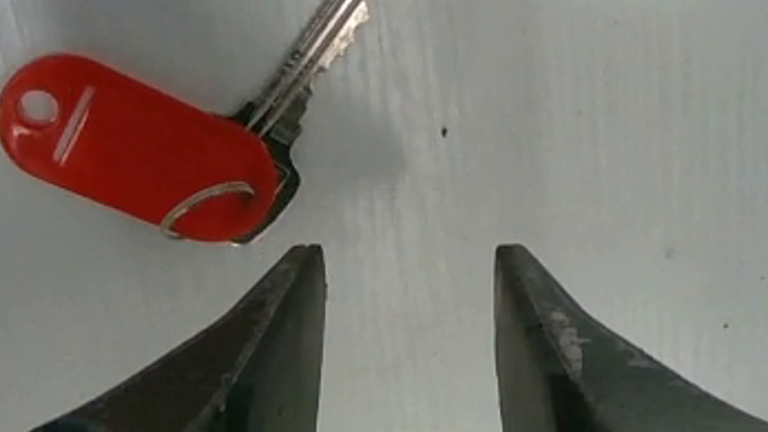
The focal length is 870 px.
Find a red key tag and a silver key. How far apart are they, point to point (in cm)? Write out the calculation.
Red key tag: at (87, 129), depth ≈ 14.0 cm
Silver key: at (275, 114), depth ≈ 15.6 cm
Offset across the image ≈ 2.8 cm
Depth offset = 15.6 − 14.0 = 1.6 cm
Total distance = √(offset across the image² + depth offset²) = √(2.8² + 1.6²) = 3.2 cm
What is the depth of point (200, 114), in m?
0.147
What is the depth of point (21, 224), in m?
0.148
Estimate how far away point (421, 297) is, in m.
0.181
